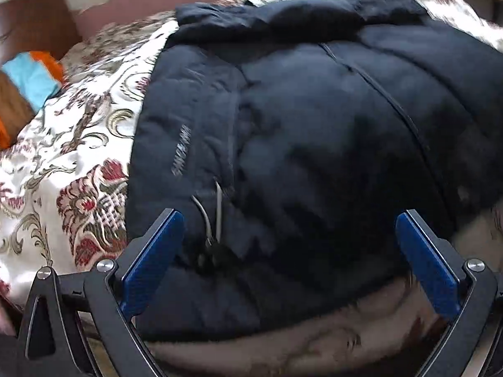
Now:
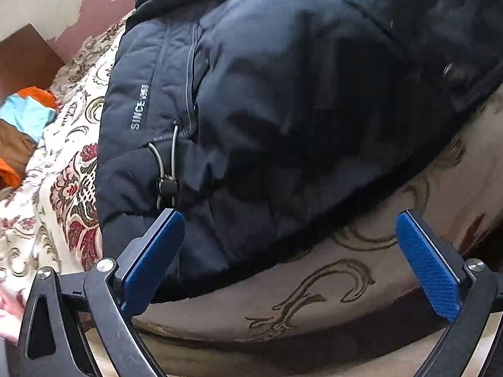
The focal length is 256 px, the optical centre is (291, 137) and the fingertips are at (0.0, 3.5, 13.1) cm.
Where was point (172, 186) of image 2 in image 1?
[220, 250]
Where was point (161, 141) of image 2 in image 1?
[205, 198]
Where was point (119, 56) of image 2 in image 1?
[155, 75]
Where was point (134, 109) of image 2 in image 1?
[175, 151]
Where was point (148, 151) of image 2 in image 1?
[192, 206]
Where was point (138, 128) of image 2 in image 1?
[180, 175]
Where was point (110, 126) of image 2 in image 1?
[146, 160]
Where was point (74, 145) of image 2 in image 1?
[92, 154]
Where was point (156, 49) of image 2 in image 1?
[196, 85]
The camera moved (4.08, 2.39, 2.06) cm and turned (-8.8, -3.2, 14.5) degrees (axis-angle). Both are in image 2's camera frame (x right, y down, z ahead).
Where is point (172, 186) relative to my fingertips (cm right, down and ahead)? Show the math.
In image 1: (220, 250)
Lens distortion: significant, but it mostly cancels in the depth
Corrected for the turn = (220, 250) rotated by (8.8, 3.2, -14.5) degrees = (262, 216)
Parallax in x = 262 - 172 = 90 px
Pixels from centre = 262 - 291 = -29 px
Depth = (focal length · move right - pixels from centre · move ahead) / parallax = (256 · 4.08 - (-29) · 2.06) / 90 = (1044.48 - (-59.74)) / 90 = 1104.22 / 90 = 12.3 cm
Right of the camera ≈ -6.3 cm
Down from the camera ≈ 2.5 cm
Offset = (right, down, depth) - fingertips = (-6.3, 2.5, 12.3) - (0.0, 3.5, 13.1) = (-6.3, -1.0, -0.8) cm
Would closing now pinch that exact spot? no
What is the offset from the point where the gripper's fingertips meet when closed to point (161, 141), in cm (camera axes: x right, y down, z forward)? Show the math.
In image 1: (205, 198)
Lens distortion: too large to triangulate
Estimated depth ≈ 14.5 cm
Right of the camera ≈ -8.1 cm
Down from the camera ≈ 0.2 cm
Offset = (right, down, depth) - fingertips = (-8.1, 0.2, 14.5) - (0.0, 3.5, 13.1) = (-8.1, -3.3, 1.4) cm
Would closing now pinch that exact spot? no
